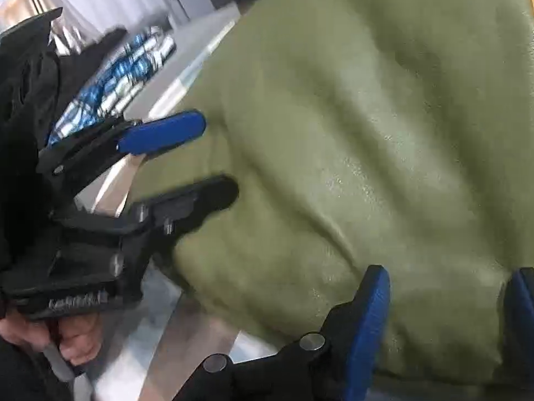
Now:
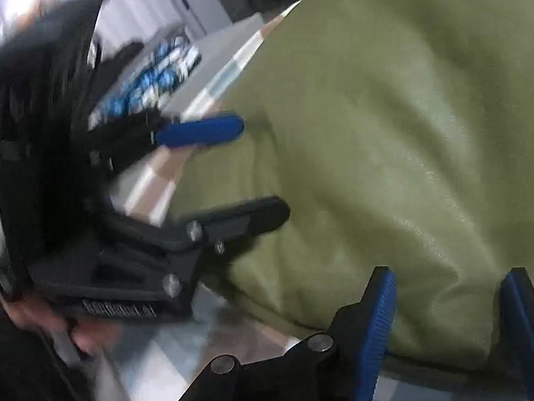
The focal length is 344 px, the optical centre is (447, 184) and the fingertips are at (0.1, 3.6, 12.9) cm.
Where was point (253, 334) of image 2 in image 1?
[207, 328]
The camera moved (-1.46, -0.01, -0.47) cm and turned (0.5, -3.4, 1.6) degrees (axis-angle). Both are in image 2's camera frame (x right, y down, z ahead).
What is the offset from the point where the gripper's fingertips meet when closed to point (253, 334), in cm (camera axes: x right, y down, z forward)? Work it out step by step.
Same point in image 1: (207, 328)
Lens distortion: too large to triangulate
Estimated depth ≈ 14.8 cm
Right of the camera ≈ -10.3 cm
Down from the camera ≈ 7.9 cm
From the fingertips = (right, down, depth) − fingertips = (-10.3, 7.9, 14.8) − (0.1, 3.6, 12.9) = (-10.4, 4.3, 1.9) cm
Is that point where the fingertips would close? no
